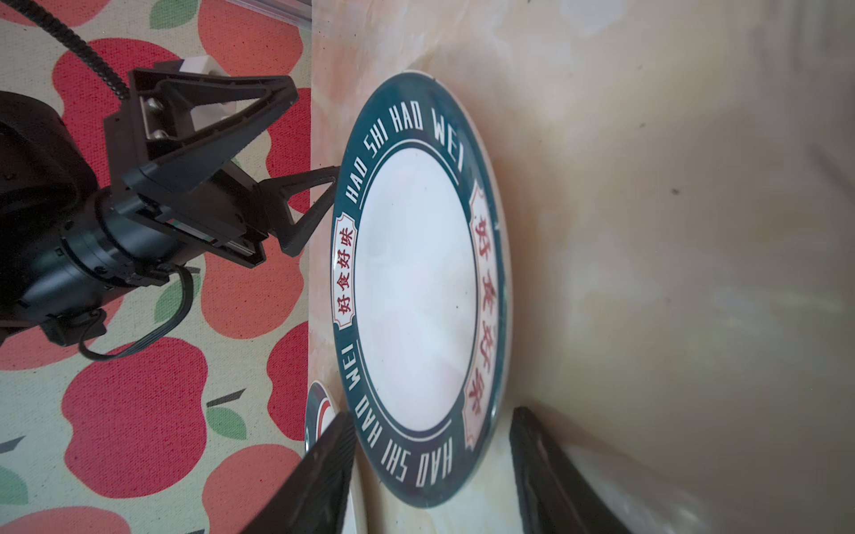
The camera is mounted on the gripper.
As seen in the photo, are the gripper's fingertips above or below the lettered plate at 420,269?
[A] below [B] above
[A]
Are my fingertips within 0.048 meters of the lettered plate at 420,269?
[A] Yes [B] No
[B]
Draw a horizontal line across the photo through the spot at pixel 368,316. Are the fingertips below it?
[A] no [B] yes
[B]
